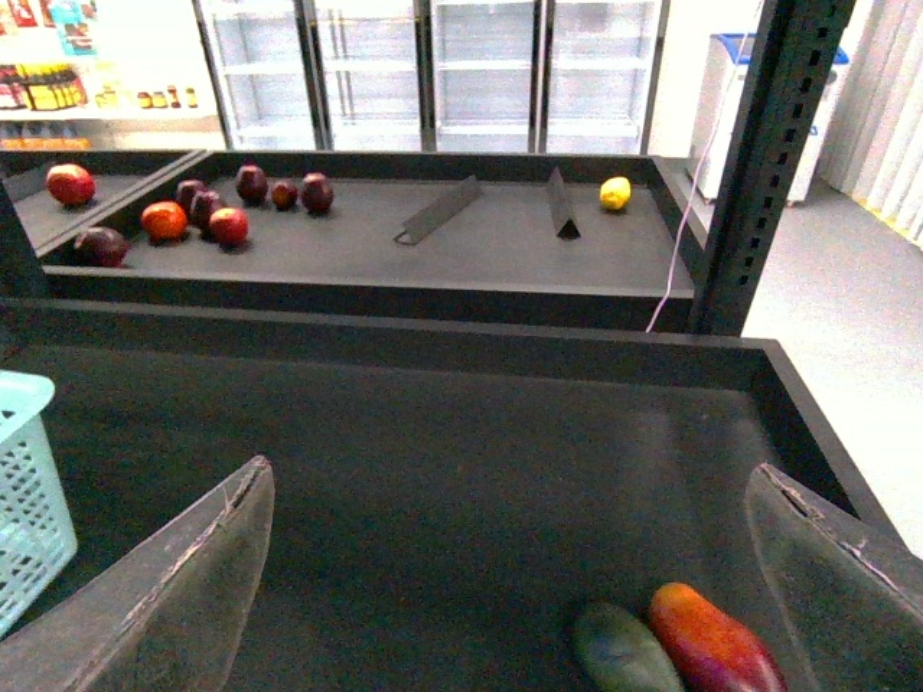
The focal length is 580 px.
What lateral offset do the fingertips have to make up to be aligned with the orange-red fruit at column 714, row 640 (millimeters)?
Maybe 191 mm right.

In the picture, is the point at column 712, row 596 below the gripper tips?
Yes.

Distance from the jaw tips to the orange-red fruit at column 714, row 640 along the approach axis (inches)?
Roughly 7.9 in ahead of the tips.

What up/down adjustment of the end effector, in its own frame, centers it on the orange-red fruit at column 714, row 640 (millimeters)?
Move the gripper 354 mm down.

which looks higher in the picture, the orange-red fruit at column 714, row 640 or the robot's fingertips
In the picture, the robot's fingertips appear higher than the orange-red fruit at column 714, row 640.

